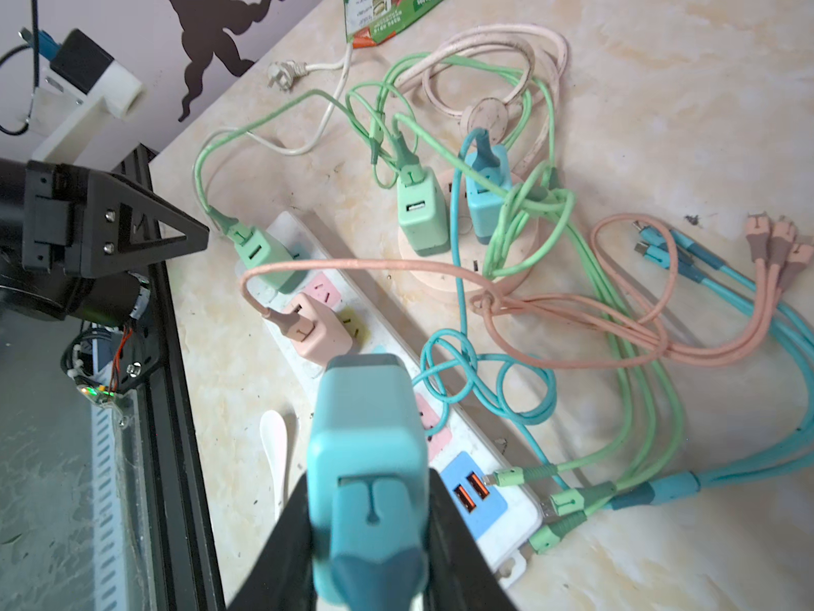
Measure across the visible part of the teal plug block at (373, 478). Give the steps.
Real size ≈ 2.6 cm
Edge pixels: (307, 481), (427, 476)
Apparent size = sqrt((427 - 307)^2 + (481 - 476)^2) = 120 px
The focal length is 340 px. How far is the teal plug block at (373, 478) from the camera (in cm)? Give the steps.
Distance from the camera = focal length * real size / apparent size = 340 * 2.6 / 120 = 7.4 cm
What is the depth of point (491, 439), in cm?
22.4
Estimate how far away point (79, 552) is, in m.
0.327
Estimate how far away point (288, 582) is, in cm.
6.3
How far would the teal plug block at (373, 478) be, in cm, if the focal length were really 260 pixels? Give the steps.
Distance from the camera = focal length * real size / apparent size = 260 * 2.6 / 120 = 5.6 cm
